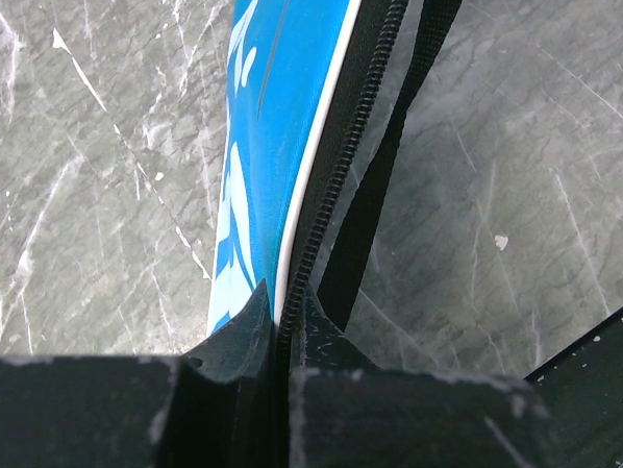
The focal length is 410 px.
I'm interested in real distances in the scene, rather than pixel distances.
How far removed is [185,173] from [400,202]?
6.16 inches

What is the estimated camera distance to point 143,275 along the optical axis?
288mm

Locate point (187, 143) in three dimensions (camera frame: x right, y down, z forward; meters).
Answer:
(-0.094, -0.068, 0.306)

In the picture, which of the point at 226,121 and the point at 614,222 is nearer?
the point at 614,222

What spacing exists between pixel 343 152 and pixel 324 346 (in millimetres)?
47

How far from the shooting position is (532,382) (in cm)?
24.3

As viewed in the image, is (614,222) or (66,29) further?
(66,29)

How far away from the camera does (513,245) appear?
0.856 feet

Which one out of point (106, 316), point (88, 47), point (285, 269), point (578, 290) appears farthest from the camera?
point (88, 47)

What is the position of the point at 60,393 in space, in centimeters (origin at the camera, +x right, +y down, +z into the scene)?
(-2.0, 1.3, 3.2)

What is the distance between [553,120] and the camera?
0.901 feet

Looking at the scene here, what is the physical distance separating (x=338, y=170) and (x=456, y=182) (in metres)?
0.195

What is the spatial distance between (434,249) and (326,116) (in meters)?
0.185

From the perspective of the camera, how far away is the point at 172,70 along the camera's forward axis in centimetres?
32.1

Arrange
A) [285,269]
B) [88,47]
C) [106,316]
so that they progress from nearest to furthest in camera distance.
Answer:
1. [285,269]
2. [106,316]
3. [88,47]

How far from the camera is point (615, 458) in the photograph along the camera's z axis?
8.95 inches

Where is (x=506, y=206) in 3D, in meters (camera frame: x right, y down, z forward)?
(0.127, -0.018, 0.267)

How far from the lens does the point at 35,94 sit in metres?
0.334

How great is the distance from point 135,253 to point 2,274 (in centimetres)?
10.9

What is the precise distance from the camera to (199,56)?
0.321 meters

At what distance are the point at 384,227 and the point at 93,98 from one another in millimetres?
254

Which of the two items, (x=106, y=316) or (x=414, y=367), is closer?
(x=414, y=367)

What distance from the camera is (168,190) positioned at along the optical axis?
30.0 centimetres
